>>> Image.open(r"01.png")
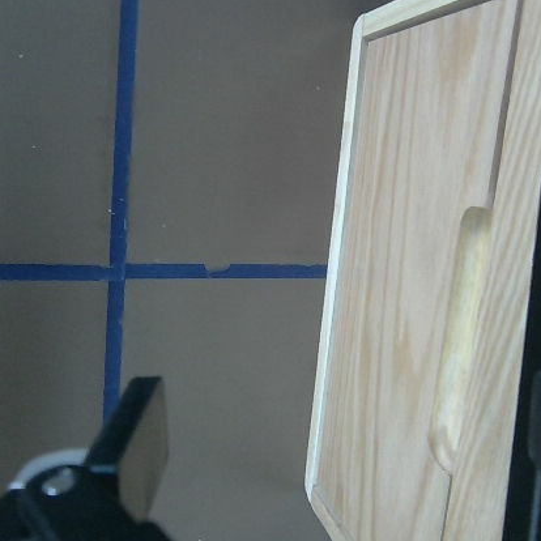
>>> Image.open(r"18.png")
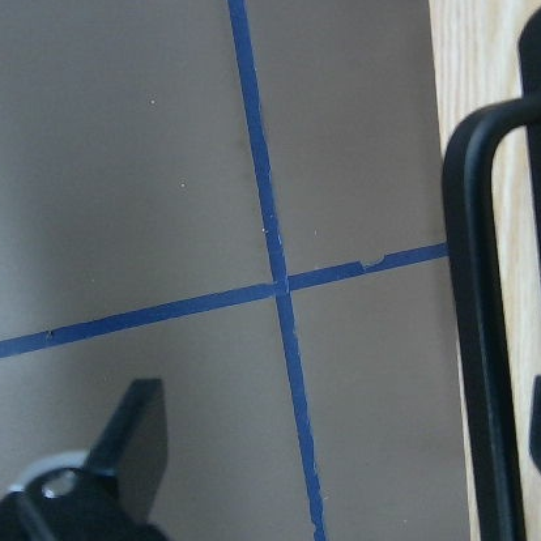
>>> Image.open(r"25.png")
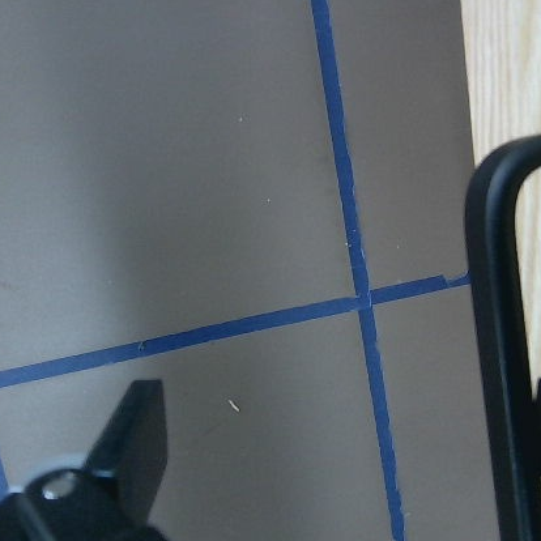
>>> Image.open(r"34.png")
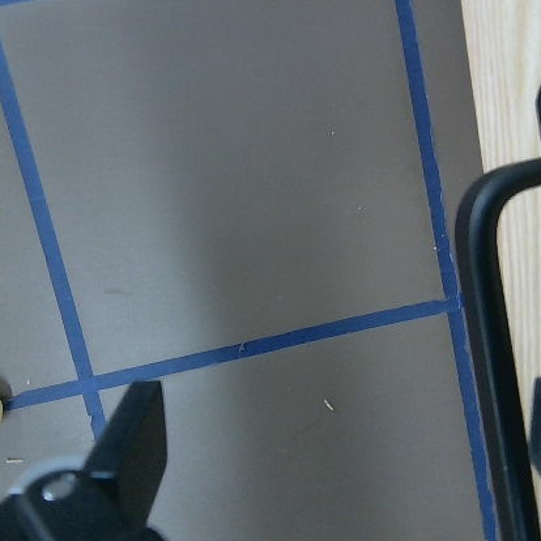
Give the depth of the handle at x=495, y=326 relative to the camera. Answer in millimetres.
143 mm
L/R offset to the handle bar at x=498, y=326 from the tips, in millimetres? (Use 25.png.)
32 mm to the right
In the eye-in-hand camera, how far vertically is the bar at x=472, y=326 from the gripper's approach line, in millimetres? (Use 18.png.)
23 mm up
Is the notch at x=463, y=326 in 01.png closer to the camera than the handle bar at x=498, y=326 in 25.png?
no
